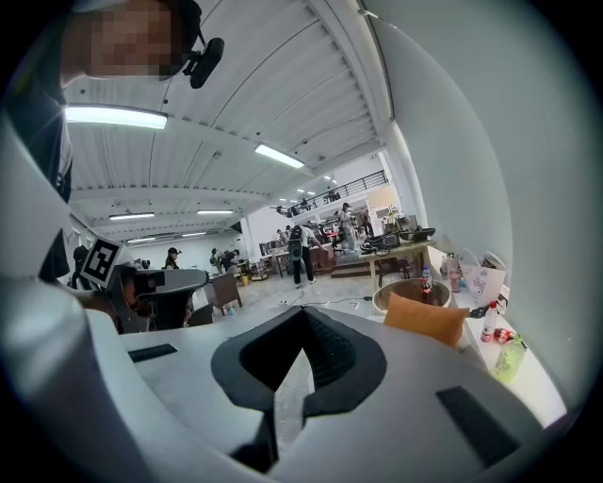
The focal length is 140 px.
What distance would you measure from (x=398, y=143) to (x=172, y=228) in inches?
267.88

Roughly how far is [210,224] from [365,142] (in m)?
5.470

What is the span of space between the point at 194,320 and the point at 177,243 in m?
4.928

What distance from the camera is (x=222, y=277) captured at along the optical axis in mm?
2515

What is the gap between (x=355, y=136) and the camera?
2464mm

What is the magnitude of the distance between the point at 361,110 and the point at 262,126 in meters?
1.597

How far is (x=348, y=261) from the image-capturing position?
3442mm

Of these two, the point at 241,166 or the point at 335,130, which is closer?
the point at 335,130

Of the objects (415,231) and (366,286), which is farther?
(366,286)

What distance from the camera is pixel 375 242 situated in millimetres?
1466

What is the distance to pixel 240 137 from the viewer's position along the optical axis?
1856 millimetres

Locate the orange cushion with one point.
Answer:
(427, 319)

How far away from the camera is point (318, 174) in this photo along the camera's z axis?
354.3 cm

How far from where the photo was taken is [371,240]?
1.553 meters

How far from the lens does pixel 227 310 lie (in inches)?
92.29

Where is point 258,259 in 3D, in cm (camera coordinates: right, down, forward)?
(-145.9, 78.1, 459.3)

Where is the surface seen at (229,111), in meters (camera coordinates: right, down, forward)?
(-0.919, -1.567, 1.335)

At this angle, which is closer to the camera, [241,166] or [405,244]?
[405,244]
